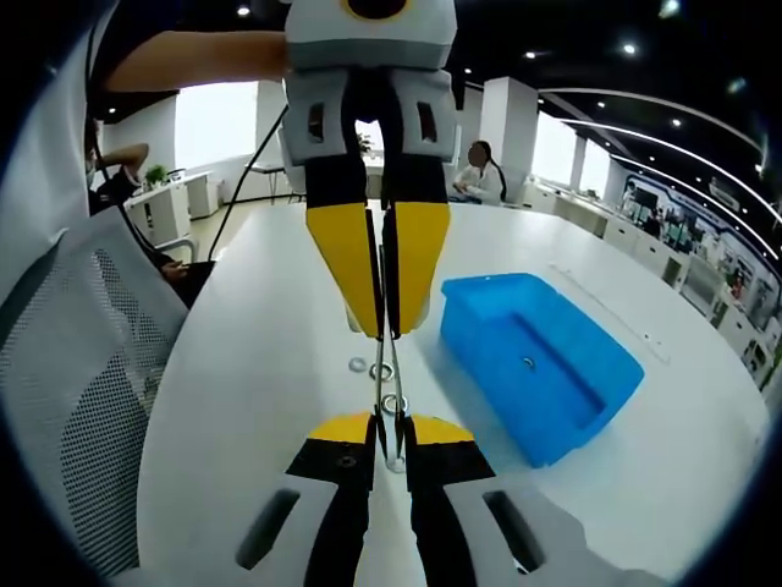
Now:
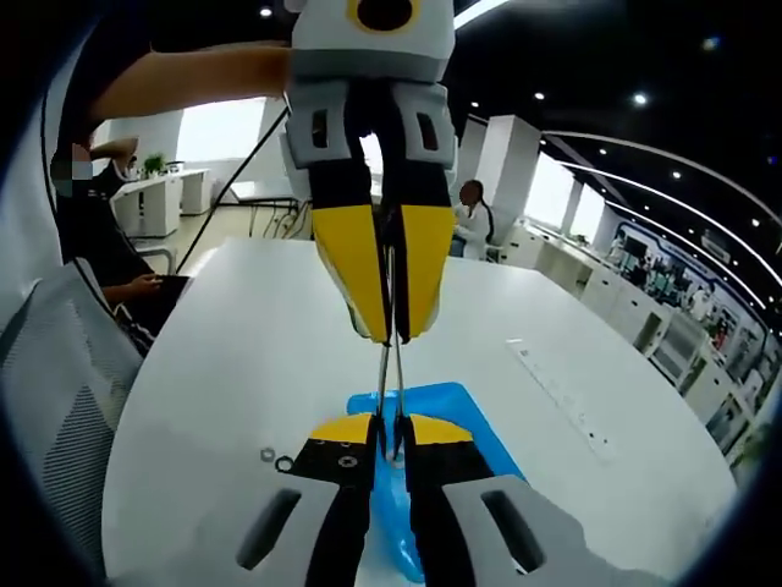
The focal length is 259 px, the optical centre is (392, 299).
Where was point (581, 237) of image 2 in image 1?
[591, 192]
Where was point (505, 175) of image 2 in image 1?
[508, 136]
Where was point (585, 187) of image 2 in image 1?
[589, 142]
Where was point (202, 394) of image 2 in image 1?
[266, 325]
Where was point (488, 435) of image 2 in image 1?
[571, 314]
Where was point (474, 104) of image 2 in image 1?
[468, 71]
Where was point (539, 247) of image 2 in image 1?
[553, 203]
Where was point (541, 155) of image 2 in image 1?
[541, 114]
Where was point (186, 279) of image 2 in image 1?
[213, 263]
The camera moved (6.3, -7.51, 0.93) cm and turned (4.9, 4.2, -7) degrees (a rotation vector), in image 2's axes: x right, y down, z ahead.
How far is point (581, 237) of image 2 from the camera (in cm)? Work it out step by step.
In image 1: (591, 192)
Lens distortion: too large to triangulate
Depth ≈ 402.8 cm
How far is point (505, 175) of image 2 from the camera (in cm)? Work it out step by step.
In image 1: (508, 136)
Lens distortion: too large to triangulate
Depth ≈ 356.0 cm
